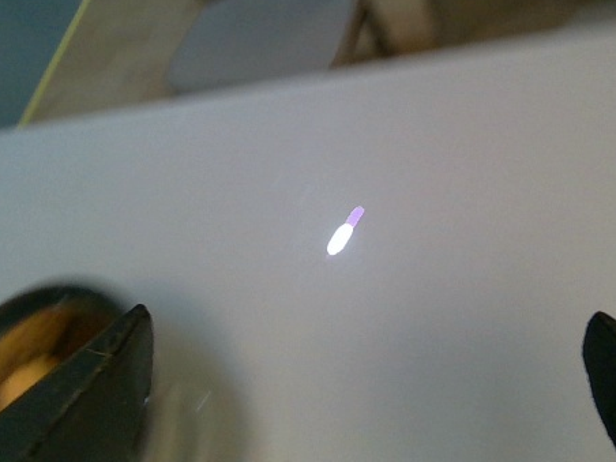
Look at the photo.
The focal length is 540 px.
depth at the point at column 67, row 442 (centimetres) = 7.4
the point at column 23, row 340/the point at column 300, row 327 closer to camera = point at column 23, row 340
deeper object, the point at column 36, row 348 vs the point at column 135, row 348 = point at column 36, row 348
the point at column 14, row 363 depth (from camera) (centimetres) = 45.2
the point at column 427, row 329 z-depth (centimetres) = 51.4
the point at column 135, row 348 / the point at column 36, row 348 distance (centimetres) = 41.5
